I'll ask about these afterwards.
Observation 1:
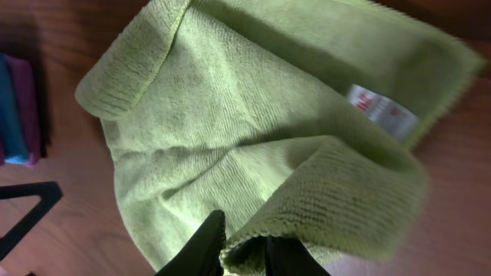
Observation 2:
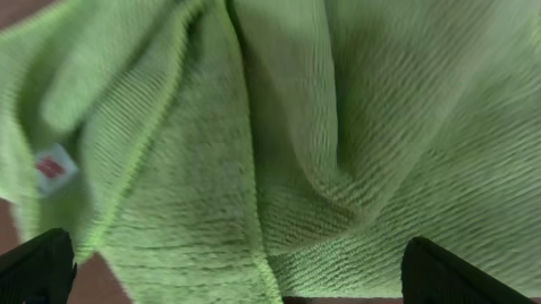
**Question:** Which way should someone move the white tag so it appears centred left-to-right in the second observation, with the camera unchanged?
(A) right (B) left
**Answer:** (A) right

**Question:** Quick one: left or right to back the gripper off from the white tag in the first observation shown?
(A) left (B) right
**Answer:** (A) left

